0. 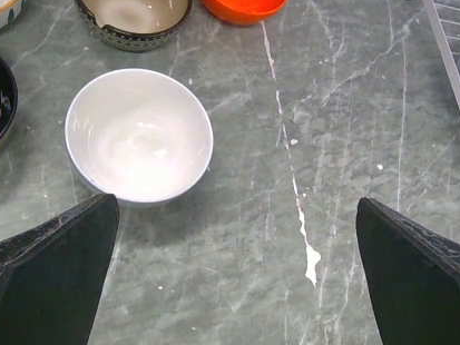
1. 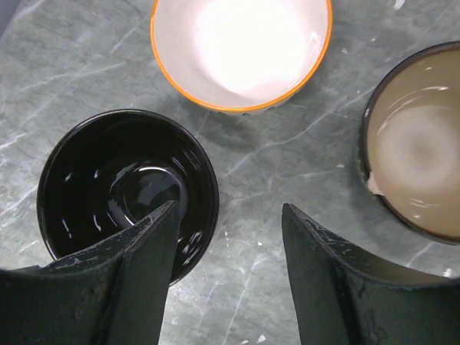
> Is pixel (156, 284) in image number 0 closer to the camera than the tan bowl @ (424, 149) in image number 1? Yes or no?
no
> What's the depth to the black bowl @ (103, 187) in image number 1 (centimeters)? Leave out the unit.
21.4
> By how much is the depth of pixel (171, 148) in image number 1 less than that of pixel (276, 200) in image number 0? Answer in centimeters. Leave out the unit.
24.4
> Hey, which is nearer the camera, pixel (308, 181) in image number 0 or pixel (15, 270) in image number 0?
pixel (15, 270) in image number 0
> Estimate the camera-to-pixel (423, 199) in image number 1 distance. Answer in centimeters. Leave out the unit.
19.7
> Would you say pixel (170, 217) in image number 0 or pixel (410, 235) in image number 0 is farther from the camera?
pixel (170, 217) in image number 0
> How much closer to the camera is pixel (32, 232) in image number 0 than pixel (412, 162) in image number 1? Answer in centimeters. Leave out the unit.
10.2
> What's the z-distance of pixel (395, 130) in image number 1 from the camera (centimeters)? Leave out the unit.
20.8
